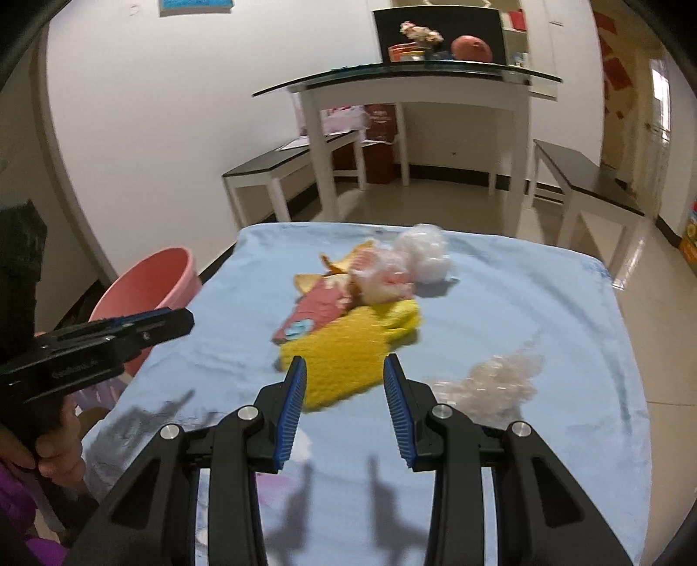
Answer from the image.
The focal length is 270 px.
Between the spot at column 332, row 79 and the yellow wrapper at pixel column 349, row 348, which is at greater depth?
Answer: the spot at column 332, row 79
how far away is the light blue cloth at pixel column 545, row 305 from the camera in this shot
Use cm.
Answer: 22 centimetres
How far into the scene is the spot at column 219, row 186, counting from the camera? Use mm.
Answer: 1057 millimetres
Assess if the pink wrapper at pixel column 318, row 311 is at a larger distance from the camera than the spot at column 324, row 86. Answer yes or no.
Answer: no
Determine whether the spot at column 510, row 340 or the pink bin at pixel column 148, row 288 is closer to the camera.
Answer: the spot at column 510, row 340
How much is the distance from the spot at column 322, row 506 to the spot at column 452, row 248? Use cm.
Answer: 29 centimetres
